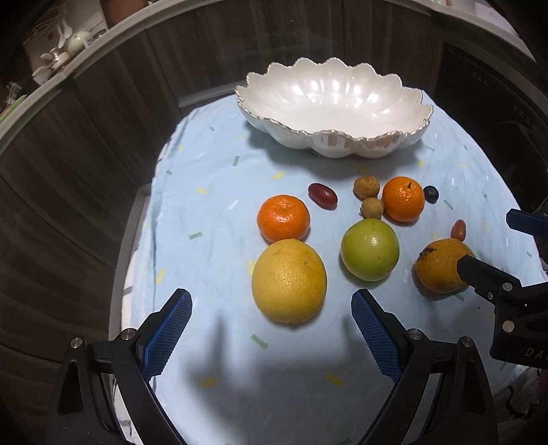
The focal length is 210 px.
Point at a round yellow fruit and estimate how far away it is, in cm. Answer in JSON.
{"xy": [290, 277], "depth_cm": 12.6}
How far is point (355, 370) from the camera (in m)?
0.127
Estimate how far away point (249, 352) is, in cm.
14.7
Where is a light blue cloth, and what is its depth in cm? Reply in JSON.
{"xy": [316, 386], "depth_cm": 12.6}
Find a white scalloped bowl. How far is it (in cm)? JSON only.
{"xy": [335, 109], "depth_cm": 29.9}
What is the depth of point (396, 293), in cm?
15.3
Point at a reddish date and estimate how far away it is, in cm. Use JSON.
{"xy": [320, 193], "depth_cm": 20.3}
